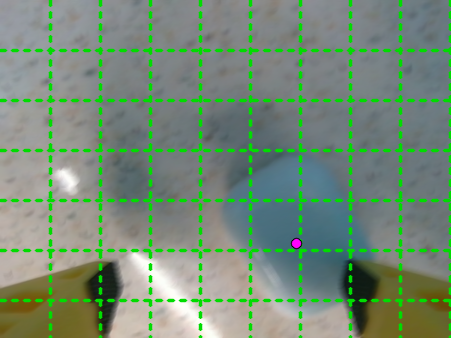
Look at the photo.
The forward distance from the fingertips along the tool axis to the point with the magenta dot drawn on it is 0.3 inches.
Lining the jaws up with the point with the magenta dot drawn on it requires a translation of 0.9 inches to the right and 0.2 inches up.
